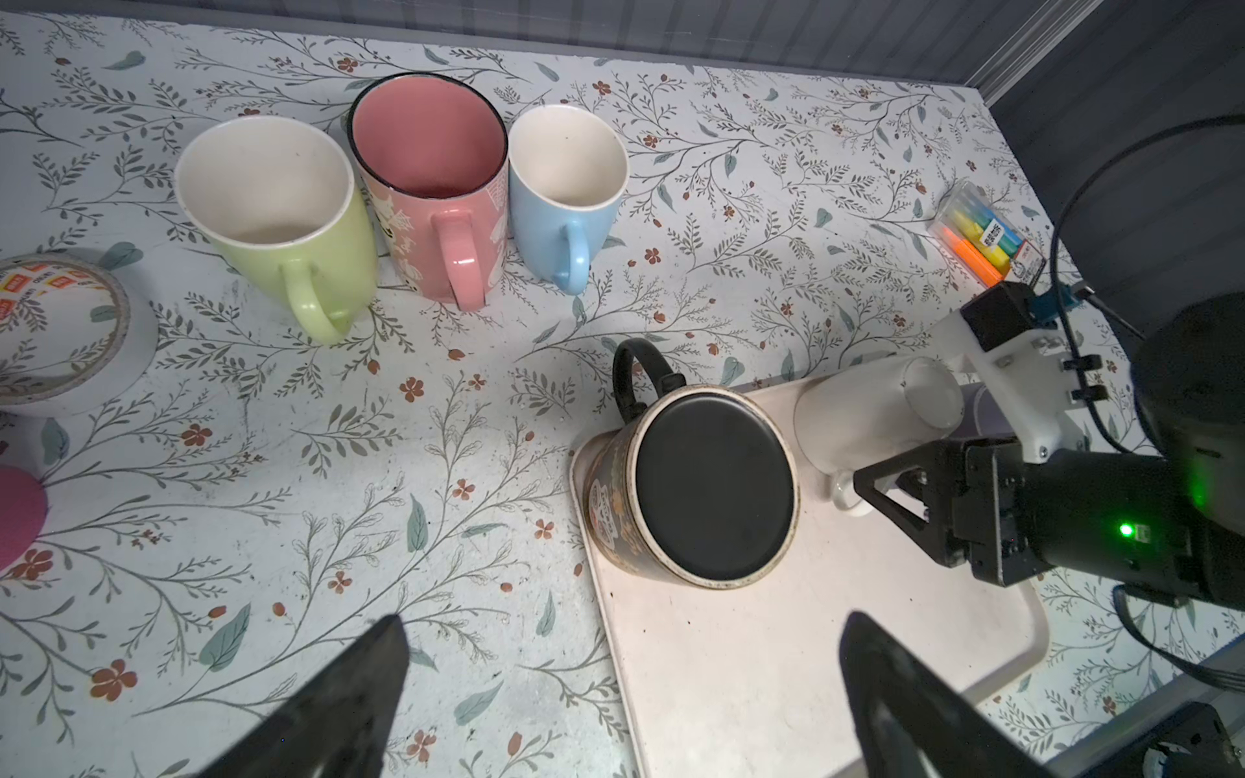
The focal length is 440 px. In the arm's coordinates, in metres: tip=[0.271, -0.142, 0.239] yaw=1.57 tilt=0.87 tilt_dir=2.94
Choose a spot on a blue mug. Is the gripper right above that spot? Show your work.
Blue mug: at (568, 155)
Going straight down, the gripper lands at: (541, 600)
Offset right in the image ≈ -0.004 m
Offset up in the image ≈ 0.293 m
Image right, in the arm's axes = (cos(yaw), sin(yaw)) = (cos(1.57), sin(1.57)) = (0.001, 1.000)
Image up, in the arm's axes = (-sin(yaw), cos(yaw)) = (-1.000, 0.001)
Move = offset right * image right + offset up * image up = -0.004 * (0.001, 1.000) + 0.293 * (-1.000, 0.001) = (-0.293, -0.004) m
Goal = tip + move = (0.271, -0.142) + (-0.293, -0.004) = (-0.022, -0.146) m
Distance to move = sqrt((-0.293)^2 + (-0.004)^2) = 0.293 m
Lined up (within 0.02 m)? 0.293 >= 0.02, so no
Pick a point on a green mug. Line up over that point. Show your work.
Green mug: at (266, 190)
Going straight down, the gripper lands at: (541, 600)
Offset right in the image ≈ -0.190 m
Offset up in the image ≈ 0.225 m
Image right, in the arm's axes = (cos(yaw), sin(yaw)) = (cos(1.57), sin(1.57)) = (0.001, 1.000)
Image up, in the arm's axes = (-sin(yaw), cos(yaw)) = (-1.000, 0.001)
Move = offset right * image right + offset up * image up = -0.190 * (0.001, 1.000) + 0.225 * (-1.000, 0.001) = (-0.225, -0.190) m
Goal = tip + move = (0.271, -0.142) + (-0.225, -0.190) = (0.046, -0.332) m
Distance to move = sqrt((-0.225)^2 + (-0.190)^2) = 0.294 m
Already lined up (within 0.02 m)? 0.294 >= 0.02, so no
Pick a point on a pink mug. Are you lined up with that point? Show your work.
Pink mug: at (425, 131)
Going straight down, the gripper lands at: (541, 600)
Offset right in the image ≈ -0.100 m
Offset up in the image ≈ 0.271 m
Image right, in the arm's axes = (cos(yaw), sin(yaw)) = (cos(1.57), sin(1.57)) = (0.001, 1.000)
Image up, in the arm's axes = (-sin(yaw), cos(yaw)) = (-1.000, 0.001)
Move = offset right * image right + offset up * image up = -0.100 * (0.001, 1.000) + 0.271 * (-1.000, 0.001) = (-0.271, -0.100) m
Goal = tip + move = (0.271, -0.142) + (-0.271, -0.100) = (0.000, -0.242) m
Distance to move = sqrt((-0.271)^2 + (-0.100)^2) = 0.289 m
Lined up (within 0.02 m)? 0.289 >= 0.02, so no
